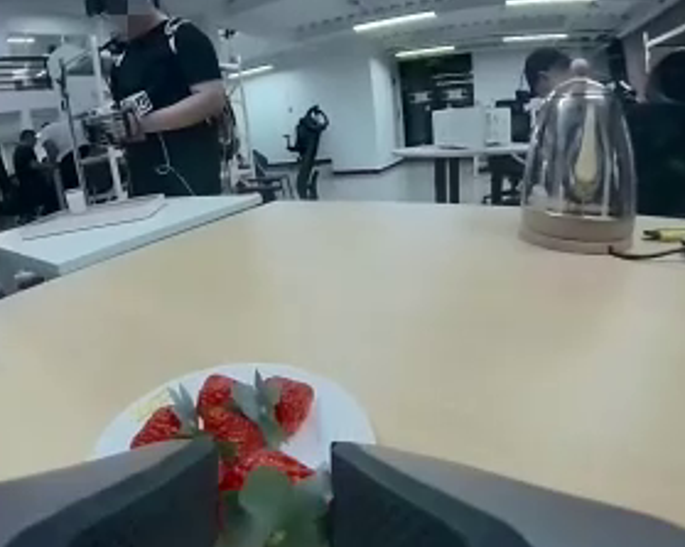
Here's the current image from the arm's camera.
> what is distance between the point at column 541, row 298 and the plate seen at column 337, row 413
238mm
> What's the depth of the point at column 455, row 42 in this frame?
4650mm
> Depth of the plate seen at column 337, row 413 from the viewer?
201mm
> How much distance separates the camera from the point at column 541, row 298?
336mm
> What's the straight distance from the point at column 455, row 42 over to the point at column 425, row 25?
470mm
